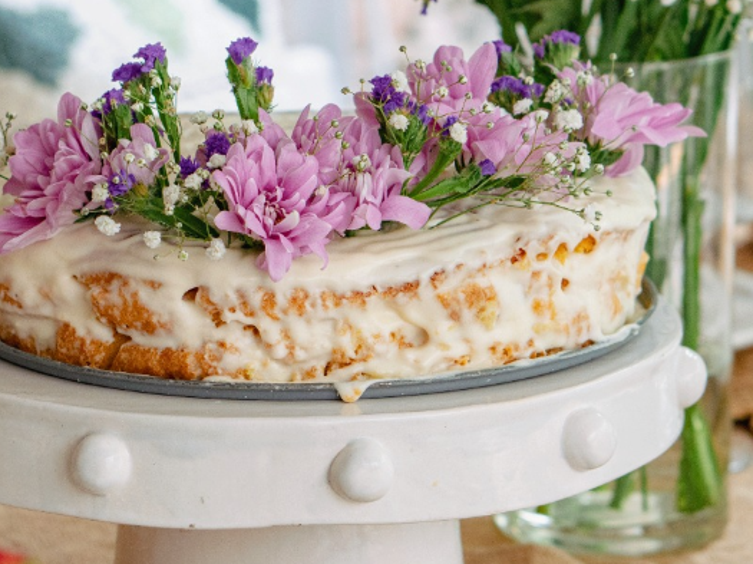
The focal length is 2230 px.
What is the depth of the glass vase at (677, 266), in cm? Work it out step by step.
Edge pixels: (627, 66), (607, 553)
True size ~ 22.3 cm
Size in pixels = sqrt((627 - 607)**2 + (553 - 66)**2) = 487 px
Depth = focal length * true size / size in pixels = 2230 * 22.3 / 487 = 102.1 cm
